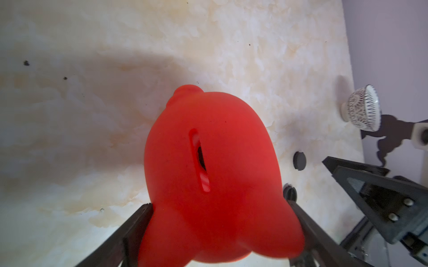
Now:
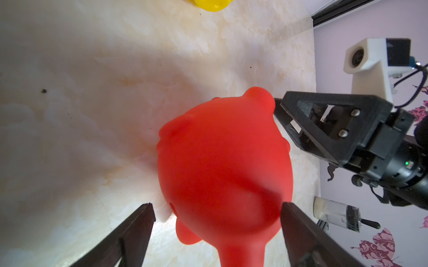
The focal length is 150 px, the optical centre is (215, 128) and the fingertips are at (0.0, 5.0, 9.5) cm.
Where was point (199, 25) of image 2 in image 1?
[187, 13]
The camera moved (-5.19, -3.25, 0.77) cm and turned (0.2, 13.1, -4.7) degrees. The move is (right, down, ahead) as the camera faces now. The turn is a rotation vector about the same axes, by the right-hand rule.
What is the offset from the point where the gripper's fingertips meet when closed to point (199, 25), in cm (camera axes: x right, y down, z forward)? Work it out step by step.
In image 1: (187, 13)
Lens distortion: small
Corrected for the turn = (187, 13) rotated by (-0.2, -13.1, 4.7) degrees = (160, 3)
Shift in x = 160 - 199 = -39 px
Pixels from centre = 160 - 215 = -55 px
Depth = (focal length * move right - pixels from centre * move ahead) / shift = (150 * (-5.19) - (-55) * 0.77) / (-39) = (-778.5 - (-42.35)) / (-39) = -736.15 / (-39) = 18.9 cm
Right of the camera ≈ -2.0 cm
Down from the camera ≈ -12.1 cm
From the fingertips = (right, down, depth) - fingertips = (-2.0, -12.1, 18.9) - (0.0, 5.0, 9.5) = (-2.0, -17.1, 9.4) cm
Between the fingers? no
